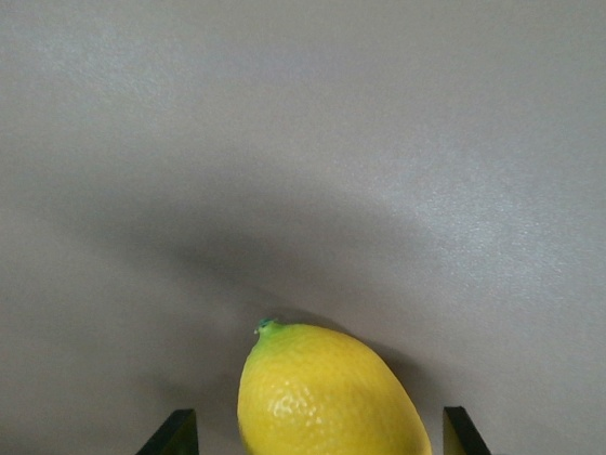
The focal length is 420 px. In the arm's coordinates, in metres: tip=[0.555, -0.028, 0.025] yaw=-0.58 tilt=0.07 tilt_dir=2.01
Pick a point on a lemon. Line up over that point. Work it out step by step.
Lemon: at (331, 429)
Spot straight below the gripper: (321, 414)
Gap right in the picture ≈ 0.006 m
Gap up in the picture ≈ 0.007 m, ignoring height (the point only appears below the landing spot because of the viewpoint)
Picture right, in the arm's axes = (cos(yaw), sin(yaw)) = (cos(-0.58), sin(-0.58)) = (0.836, -0.548)
Picture up, in the arm's axes = (-sin(yaw), cos(yaw)) = (0.548, 0.836)
Move = gap right × picture right + gap up × picture up = 0.006 × (0.836, -0.548) + 0.007 × (0.548, 0.836) = (0.009, 0.003) m
Goal = tip + move = (0.555, -0.028) + (0.009, 0.003) = (0.564, -0.025) m
Distance to move = √(0.009² + 0.003²) = 0.009 m
Lined up before the move (within 0.02 m)? 0.009 < 0.02, so yes
